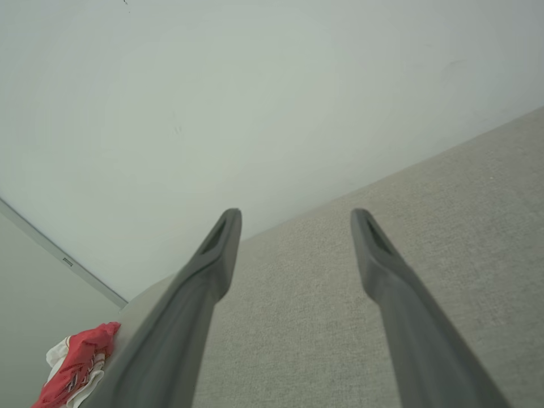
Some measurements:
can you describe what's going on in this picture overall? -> two dark gray gripper fingers reach up from the bottom of a tilted view, with nothing held between them. behind them is a plain grayish surface meeting a pale wall. a crumpled red and white bundle that looks like fabric sits in the lower left corner.
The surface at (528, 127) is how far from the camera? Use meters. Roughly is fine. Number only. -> 0.31
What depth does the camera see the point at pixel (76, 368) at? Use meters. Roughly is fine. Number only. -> 0.46
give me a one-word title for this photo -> emptiness
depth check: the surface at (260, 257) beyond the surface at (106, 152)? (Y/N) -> N
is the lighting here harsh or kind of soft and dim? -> it's soft and a bit dim, with no harsh glare.
